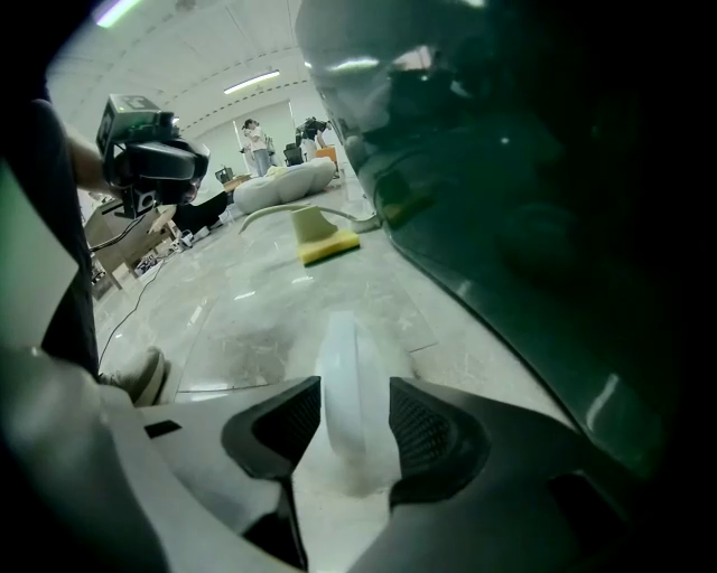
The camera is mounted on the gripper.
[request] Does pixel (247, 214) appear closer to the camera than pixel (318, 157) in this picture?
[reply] Yes.
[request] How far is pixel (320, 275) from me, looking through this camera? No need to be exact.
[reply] 13 in.
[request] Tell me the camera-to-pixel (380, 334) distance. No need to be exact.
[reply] 8 in.
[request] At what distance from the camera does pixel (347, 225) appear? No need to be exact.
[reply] 21 in.
